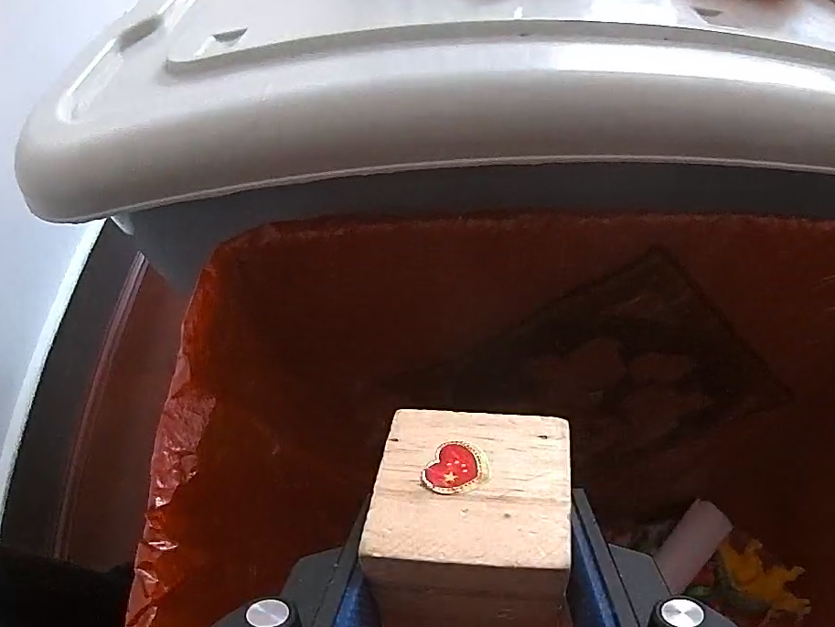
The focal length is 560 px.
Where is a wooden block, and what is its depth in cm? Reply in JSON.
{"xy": [465, 533], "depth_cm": 9.1}
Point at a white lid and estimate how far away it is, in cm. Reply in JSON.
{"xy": [293, 54], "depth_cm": 19.2}
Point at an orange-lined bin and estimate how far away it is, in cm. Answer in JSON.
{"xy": [791, 372], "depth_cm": 27.0}
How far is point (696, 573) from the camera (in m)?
0.387
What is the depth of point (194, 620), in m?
0.143
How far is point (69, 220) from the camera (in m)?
0.174
